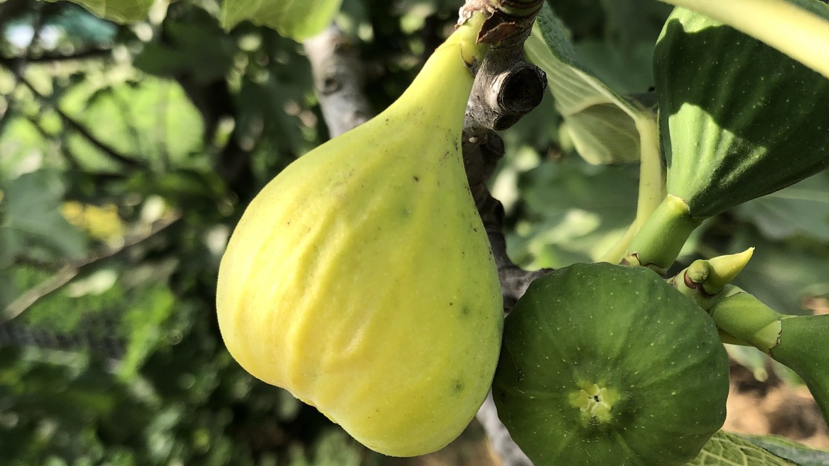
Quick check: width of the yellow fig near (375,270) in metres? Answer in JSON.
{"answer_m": 0.050}
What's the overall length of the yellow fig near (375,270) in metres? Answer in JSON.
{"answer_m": 0.080}
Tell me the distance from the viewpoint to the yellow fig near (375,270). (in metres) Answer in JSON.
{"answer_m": 0.132}
